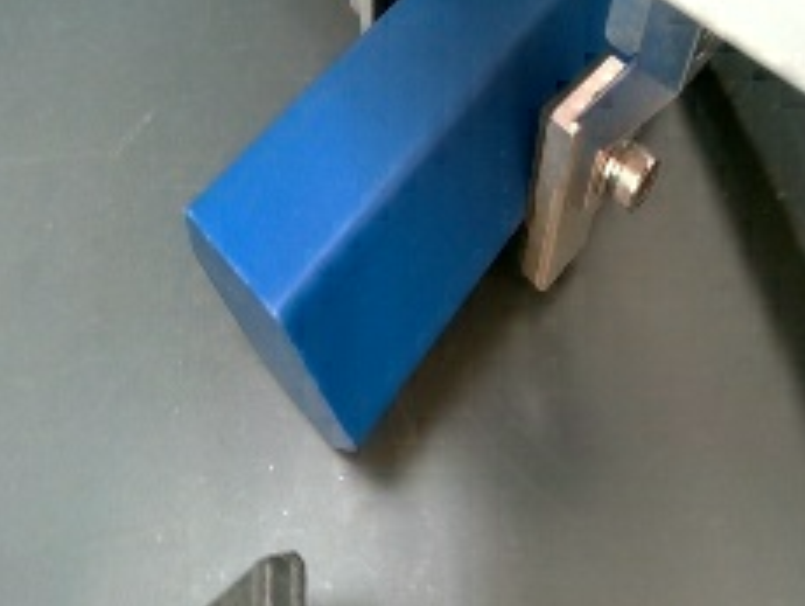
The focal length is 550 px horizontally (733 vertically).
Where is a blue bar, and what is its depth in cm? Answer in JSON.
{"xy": [348, 236], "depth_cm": 10.2}
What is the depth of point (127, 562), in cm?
11.9
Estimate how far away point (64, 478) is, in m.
0.128
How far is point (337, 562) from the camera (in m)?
0.118
